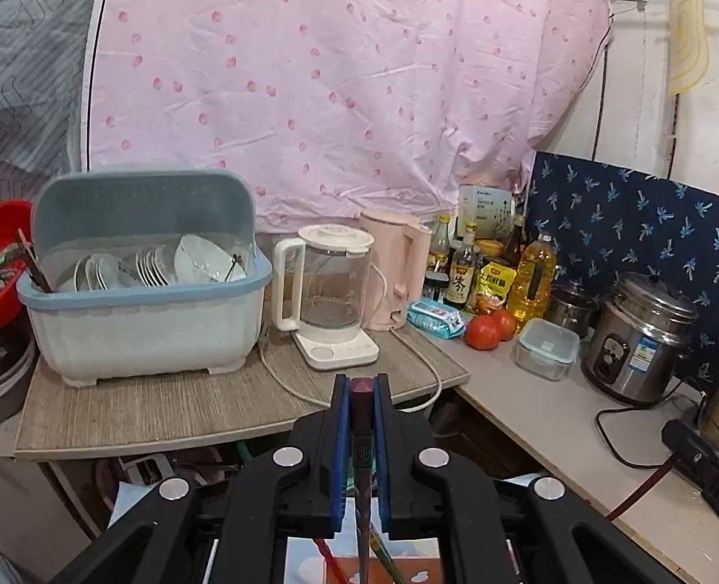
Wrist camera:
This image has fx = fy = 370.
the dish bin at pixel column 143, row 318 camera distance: 18 in
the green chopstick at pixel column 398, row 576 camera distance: 10 in
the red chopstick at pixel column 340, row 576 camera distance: 10 in
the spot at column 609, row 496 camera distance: 17 in
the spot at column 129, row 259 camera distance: 24 in
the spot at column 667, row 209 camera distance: 29 in
